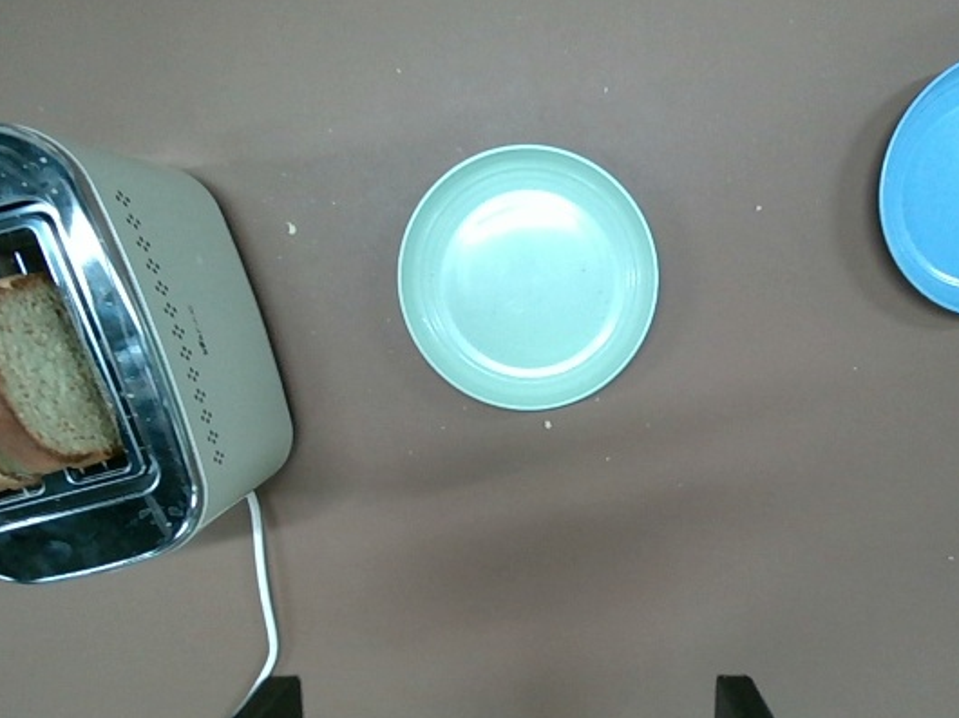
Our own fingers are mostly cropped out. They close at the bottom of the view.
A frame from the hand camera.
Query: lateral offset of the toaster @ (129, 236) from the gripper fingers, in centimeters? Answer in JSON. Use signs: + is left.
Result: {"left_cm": 23.1}
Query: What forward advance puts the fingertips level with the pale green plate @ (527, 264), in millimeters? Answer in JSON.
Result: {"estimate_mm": 400}
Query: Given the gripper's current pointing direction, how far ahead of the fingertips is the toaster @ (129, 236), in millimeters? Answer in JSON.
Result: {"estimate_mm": 242}
